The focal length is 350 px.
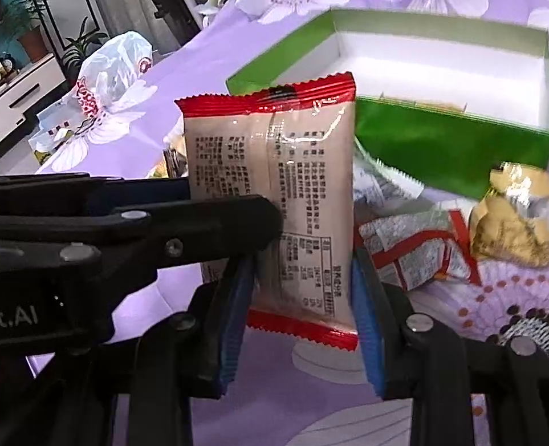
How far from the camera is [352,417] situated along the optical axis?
0.521 feet

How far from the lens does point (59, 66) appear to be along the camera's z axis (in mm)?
1758

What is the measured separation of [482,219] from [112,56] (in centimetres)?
92.8

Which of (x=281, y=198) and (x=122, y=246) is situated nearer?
(x=122, y=246)

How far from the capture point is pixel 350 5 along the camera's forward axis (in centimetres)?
57.7

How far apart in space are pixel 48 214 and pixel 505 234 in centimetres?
22.8

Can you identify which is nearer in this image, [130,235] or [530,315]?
[130,235]

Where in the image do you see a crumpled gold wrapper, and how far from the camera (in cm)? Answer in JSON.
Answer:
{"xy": [513, 223], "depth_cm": 17.0}

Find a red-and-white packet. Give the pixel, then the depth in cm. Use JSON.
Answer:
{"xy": [416, 251], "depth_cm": 19.6}

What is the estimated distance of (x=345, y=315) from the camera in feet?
0.390

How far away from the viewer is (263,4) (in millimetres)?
617

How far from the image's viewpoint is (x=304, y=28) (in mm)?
358

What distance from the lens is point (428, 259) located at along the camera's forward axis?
189 millimetres

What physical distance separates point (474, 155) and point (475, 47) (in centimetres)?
20.2

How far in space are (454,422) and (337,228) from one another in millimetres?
71

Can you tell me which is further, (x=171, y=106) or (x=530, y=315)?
(x=171, y=106)

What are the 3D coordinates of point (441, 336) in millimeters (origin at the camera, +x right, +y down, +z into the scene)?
(38, 28, 72)

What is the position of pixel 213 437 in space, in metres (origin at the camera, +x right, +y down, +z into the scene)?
(-0.035, 0.120, 0.166)

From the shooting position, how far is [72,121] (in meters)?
0.843
